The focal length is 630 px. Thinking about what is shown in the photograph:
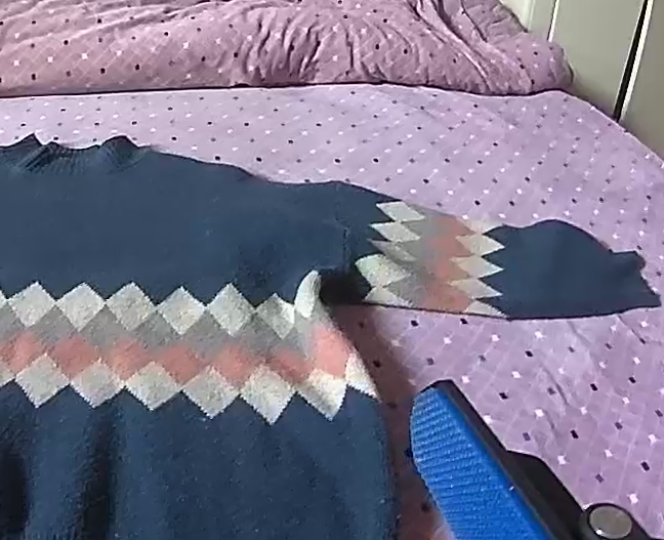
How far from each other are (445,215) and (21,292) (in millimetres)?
484

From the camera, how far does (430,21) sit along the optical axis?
45.86 inches

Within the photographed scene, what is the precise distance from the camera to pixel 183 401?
0.462 m

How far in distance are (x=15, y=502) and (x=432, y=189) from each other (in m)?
0.619

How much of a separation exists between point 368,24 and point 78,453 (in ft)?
2.973

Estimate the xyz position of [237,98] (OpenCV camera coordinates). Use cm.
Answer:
(-14.2, -26.5, 95.5)

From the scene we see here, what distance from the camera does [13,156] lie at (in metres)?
0.690

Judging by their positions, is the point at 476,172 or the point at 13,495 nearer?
the point at 13,495

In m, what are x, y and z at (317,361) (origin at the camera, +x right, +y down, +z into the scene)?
(-0.011, 0.074, 0.520)

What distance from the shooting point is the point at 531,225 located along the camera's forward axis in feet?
2.448

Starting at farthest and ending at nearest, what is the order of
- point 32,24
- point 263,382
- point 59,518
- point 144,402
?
1. point 32,24
2. point 263,382
3. point 144,402
4. point 59,518

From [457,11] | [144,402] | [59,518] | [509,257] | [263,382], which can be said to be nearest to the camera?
[59,518]

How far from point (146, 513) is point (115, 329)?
188 mm

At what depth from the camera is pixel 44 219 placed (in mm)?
605

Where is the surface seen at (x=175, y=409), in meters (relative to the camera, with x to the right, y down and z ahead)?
(-0.111, 0.104, 0.451)

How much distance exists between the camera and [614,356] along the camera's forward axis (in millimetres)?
607

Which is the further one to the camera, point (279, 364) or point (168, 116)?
point (168, 116)

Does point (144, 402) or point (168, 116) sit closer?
point (144, 402)

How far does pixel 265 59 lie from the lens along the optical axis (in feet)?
3.254

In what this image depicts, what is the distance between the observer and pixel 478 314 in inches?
24.76

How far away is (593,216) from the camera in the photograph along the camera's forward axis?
818 mm

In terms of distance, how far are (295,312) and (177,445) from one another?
0.177 metres

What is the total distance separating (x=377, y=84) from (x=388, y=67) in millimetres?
40
